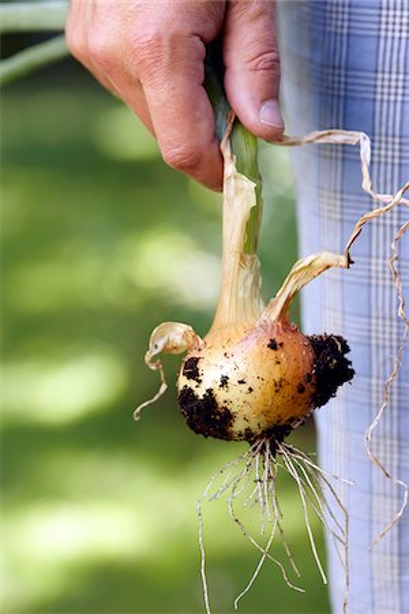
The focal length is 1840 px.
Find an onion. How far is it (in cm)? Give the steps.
Pixel: (251, 343)
Endpoints: (226, 138), (251, 441)
Span in the image = sqrt((251 - 226)**2 + (441 - 138)**2) = 304 px
Physical span ~ 12.0 cm
Distance = focal length * physical span / span in the image = 1840 * 12.0 / 304 = 72.6 cm
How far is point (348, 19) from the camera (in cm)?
77.9
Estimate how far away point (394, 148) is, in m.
0.779
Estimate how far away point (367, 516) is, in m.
0.841
